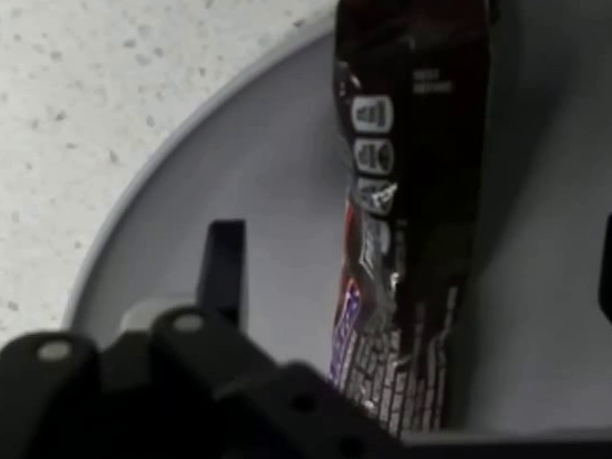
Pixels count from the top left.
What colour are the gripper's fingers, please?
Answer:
Black
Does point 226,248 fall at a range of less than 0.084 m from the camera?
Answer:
No
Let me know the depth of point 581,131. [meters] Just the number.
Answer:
0.187
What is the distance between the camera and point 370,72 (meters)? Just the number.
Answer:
0.153
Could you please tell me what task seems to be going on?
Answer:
A gripper seems to be picking up a wrapped item from a plate, or placing it there.
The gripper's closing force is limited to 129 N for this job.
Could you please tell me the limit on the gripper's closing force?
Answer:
129 N
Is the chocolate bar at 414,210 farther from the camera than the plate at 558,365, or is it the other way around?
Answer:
plate
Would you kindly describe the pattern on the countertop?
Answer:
The countertop is pale with scattered darker speckles.
